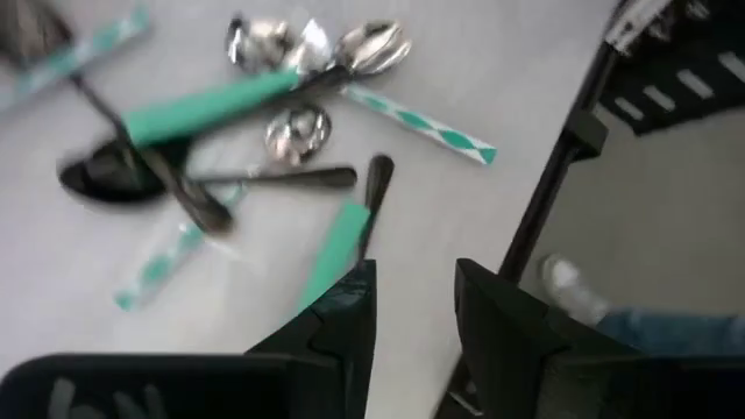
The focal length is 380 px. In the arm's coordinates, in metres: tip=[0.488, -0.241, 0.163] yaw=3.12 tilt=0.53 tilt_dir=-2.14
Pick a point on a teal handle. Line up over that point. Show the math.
Teal handle: at (334, 251)
Where the gripper would land: (326, 263)
Gap right in the picture ≈ 0.005 m
Gap up in the picture ≈ 0.007 m
Picture right, in the arm's axes = (cos(yaw), sin(yaw)) = (cos(3.12), sin(3.12)) = (-1.000, 0.022)
Picture up, in the arm's axes = (-sin(yaw), cos(yaw)) = (-0.022, -1.000)
Move = gap right × picture right + gap up × picture up = 0.005 × (-1.000, 0.022) + 0.007 × (-0.022, -1.000) = (-0.005, -0.007) m
Target = tip + move = (0.488, -0.241) + (-0.005, -0.007) = (0.483, -0.248) m
Distance to move = √((-0.005)² + (-0.007)²) = 0.009 m
Already lined up (within 0.02 m)? 0.009 < 0.02, so yes
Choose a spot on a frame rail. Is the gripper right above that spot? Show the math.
Frame rail: at (559, 175)
Where the gripper would land: (326, 263)
Gap right in the picture ≈ 0.190 m
Gap up in the picture ≈ 0.069 m
Picture right, in the arm's axes = (cos(yaw), sin(yaw)) = (cos(3.12), sin(3.12)) = (-1.000, 0.022)
Picture up, in the arm's axes = (-sin(yaw), cos(yaw)) = (-0.022, -1.000)
Move = gap right × picture right + gap up × picture up = 0.190 × (-1.000, 0.022) + 0.069 × (-0.022, -1.000) = (-0.192, -0.065) m
Target = tip + move = (0.488, -0.241) + (-0.192, -0.065) = (0.296, -0.306) m
Distance to move = √((-0.192)² + (-0.065)²) = 0.203 m
Lined up (within 0.02 m)? 0.203 ≥ 0.02, so no
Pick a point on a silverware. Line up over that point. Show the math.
Silverware: at (298, 134)
Where the gripper would land: (326, 263)
Gap right in the picture ≈ -0.019 m
Gap up in the picture ≈ 0.087 m
Picture right, in the arm's axes = (cos(yaw), sin(yaw)) = (cos(3.12), sin(3.12)) = (-1.000, 0.022)
Picture up, in the arm's axes = (-sin(yaw), cos(yaw)) = (-0.022, -1.000)
Move = gap right × picture right + gap up × picture up = -0.019 × (-1.000, 0.022) + 0.087 × (-0.022, -1.000) = (0.017, -0.087) m
Target = tip + move = (0.488, -0.241) + (0.017, -0.087) = (0.505, -0.328) m
Distance to move = √(0.017² + (-0.087)²) = 0.089 m
Already lined up (within 0.02 m)? 0.089 ≥ 0.02, so no
